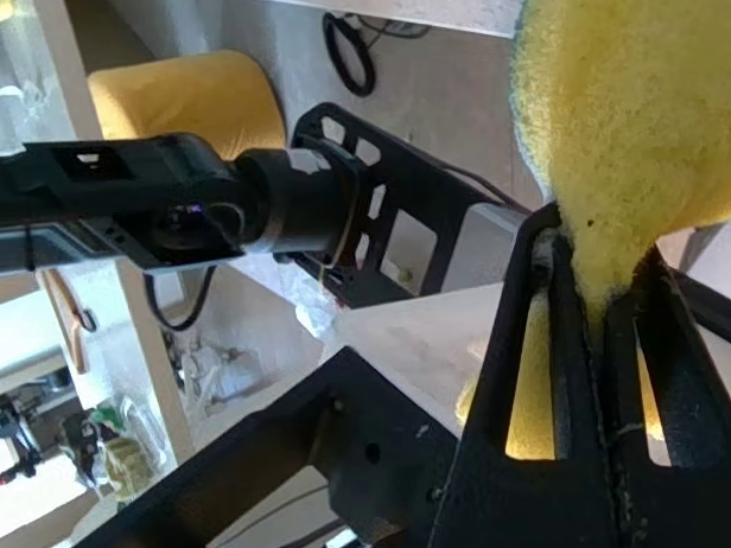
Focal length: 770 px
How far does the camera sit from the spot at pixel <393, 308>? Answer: It's 36.8 centimeters away.
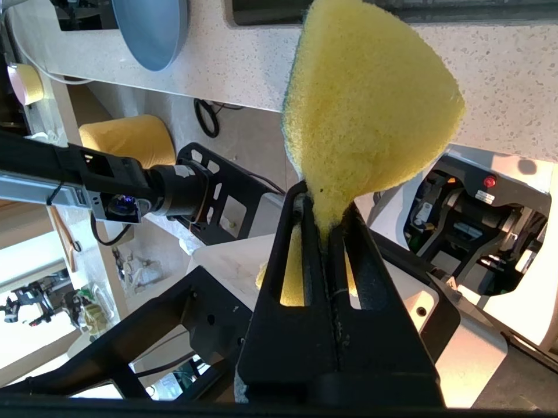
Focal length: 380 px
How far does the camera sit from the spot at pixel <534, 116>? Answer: It's 28.9 centimeters away.
